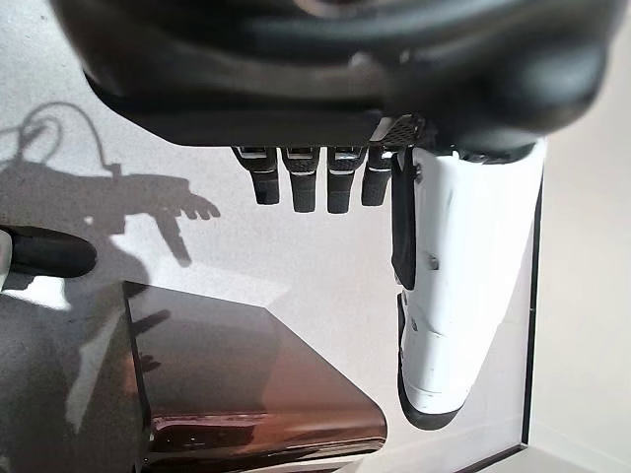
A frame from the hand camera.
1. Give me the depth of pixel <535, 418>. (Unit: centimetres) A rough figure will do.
143cm.
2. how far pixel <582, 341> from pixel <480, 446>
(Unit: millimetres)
604mm.
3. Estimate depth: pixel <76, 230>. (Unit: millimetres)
500mm.
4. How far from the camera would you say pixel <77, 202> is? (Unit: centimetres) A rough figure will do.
50cm.
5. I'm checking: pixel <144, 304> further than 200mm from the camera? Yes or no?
Yes.
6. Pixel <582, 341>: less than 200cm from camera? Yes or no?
Yes.
